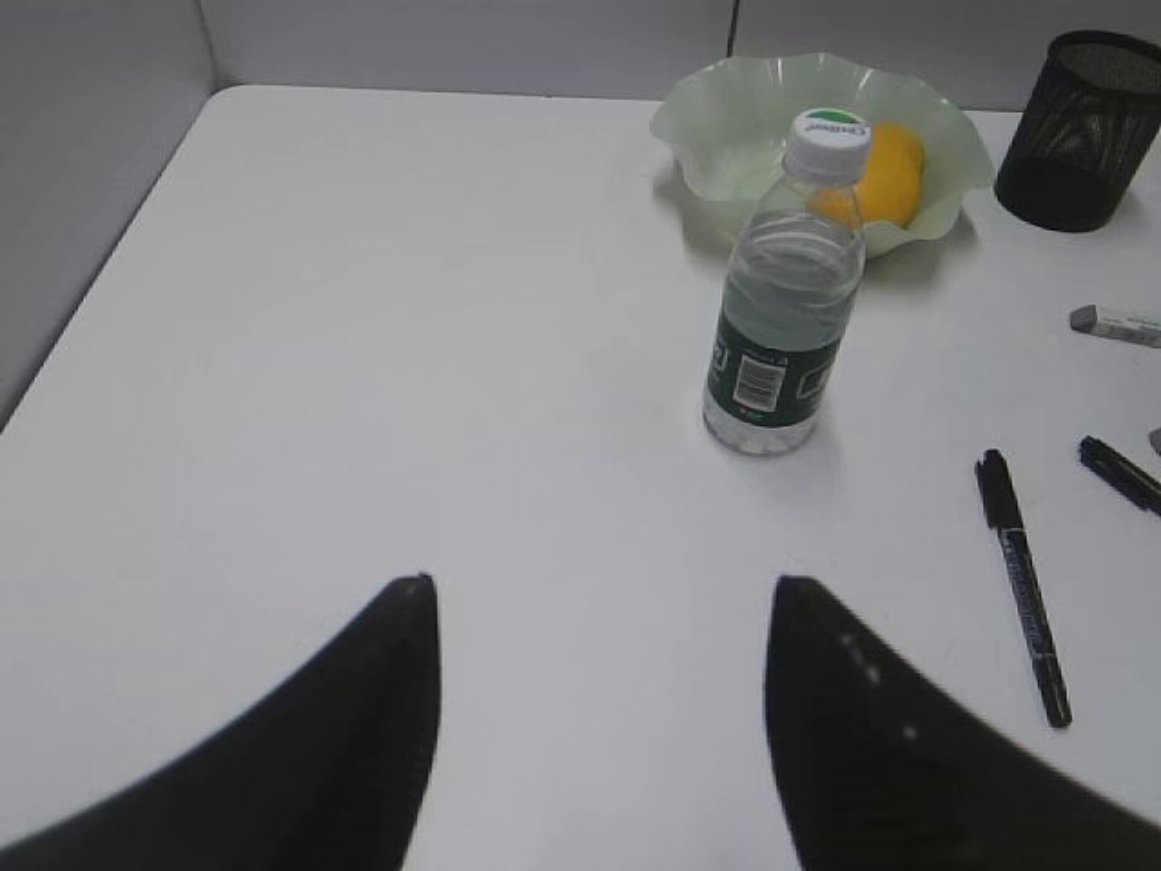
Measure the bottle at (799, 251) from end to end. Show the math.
Real size ≈ 17.1 cm
Edges: (739, 451), (842, 111)
Size in pixels = √((842 − 739)² + (451 − 111)²) = 355 px
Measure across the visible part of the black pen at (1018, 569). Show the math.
Real size ≈ 13.6 cm
Edges: (985, 453), (1063, 727)
Size in pixels = √((1063 − 985)² + (727 − 453)²) = 285 px
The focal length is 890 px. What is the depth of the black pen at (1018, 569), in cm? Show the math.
Distance from the camera = focal length × real size ÷ size in pixels = 890 × 13.6 ÷ 285 = 42.5 cm
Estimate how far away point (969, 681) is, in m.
0.378
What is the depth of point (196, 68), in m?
0.652
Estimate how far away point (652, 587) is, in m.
0.404
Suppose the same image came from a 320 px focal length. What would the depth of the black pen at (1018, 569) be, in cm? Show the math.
Distance from the camera = focal length × real size ÷ size in pixels = 320 × 13.6 ÷ 285 = 15.3 cm
